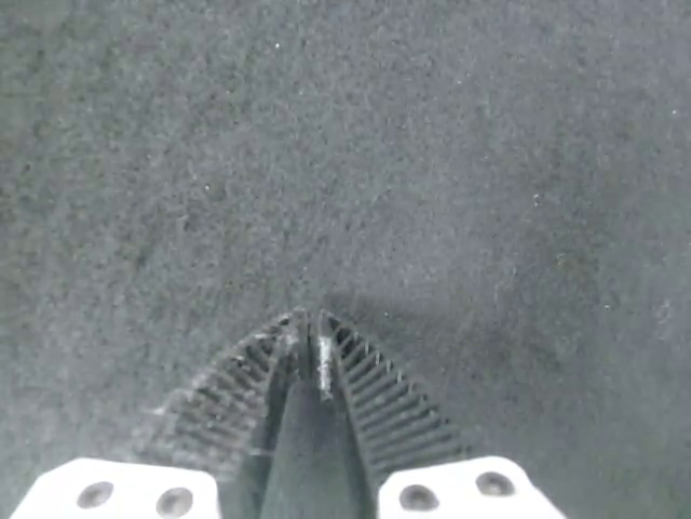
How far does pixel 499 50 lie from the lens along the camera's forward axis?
150 millimetres

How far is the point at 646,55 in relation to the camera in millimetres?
157

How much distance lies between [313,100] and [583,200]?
87mm

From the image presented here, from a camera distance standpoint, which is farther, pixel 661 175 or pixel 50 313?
pixel 661 175

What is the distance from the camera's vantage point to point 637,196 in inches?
6.01

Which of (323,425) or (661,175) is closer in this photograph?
(323,425)

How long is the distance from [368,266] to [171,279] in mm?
55

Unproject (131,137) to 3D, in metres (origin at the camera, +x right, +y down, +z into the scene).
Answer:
(-0.057, -0.031, 0.135)

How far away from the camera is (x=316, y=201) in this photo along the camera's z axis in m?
0.140

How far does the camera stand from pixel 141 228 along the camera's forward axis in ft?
0.439

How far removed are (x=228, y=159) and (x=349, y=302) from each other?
0.173 feet

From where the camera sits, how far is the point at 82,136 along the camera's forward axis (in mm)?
134

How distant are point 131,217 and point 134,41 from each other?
0.049 meters

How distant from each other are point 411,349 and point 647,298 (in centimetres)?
7.5

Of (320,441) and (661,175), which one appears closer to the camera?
(320,441)

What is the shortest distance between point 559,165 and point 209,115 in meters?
0.105

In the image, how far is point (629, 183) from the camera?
0.501ft

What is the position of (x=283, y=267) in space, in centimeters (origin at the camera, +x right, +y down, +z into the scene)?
(-1.6, 0.4, 13.8)

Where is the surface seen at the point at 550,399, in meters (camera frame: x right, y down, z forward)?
(0.062, 0.043, 0.144)

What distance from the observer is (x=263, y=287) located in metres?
0.137

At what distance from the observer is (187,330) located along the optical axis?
134 millimetres
